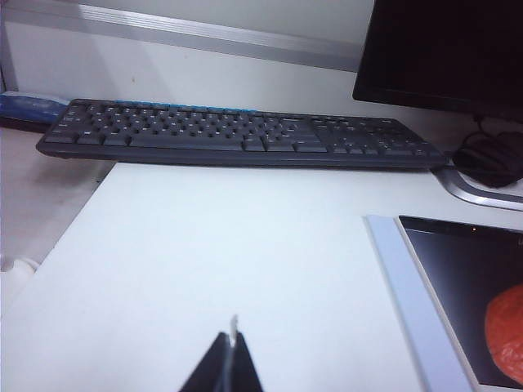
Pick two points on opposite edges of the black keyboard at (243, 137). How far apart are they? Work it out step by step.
Physical size ≈ 43.0 cm
Edge pixels: (50, 127), (434, 148)
Apparent size = sqrt((434 - 50)^2 + (148 - 127)^2) = 385 px
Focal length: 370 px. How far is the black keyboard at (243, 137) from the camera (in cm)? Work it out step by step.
Depth = focal length * physical size / apparent size = 370 * 43.0 / 385 = 41.3 cm
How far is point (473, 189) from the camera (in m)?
0.418
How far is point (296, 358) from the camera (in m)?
0.207
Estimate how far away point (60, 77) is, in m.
0.552
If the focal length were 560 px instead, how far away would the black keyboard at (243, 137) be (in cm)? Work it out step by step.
Depth = focal length * physical size / apparent size = 560 * 43.0 / 385 = 62.5 cm
